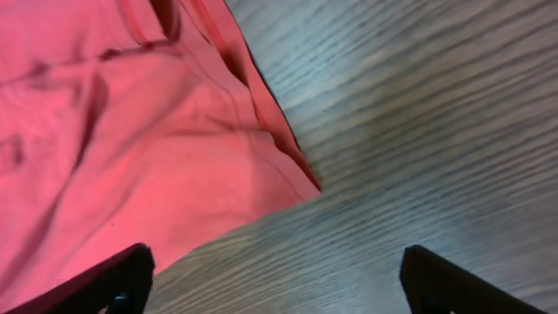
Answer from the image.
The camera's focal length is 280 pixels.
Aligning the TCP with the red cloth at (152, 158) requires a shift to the left.
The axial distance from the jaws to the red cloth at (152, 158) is 112 mm.
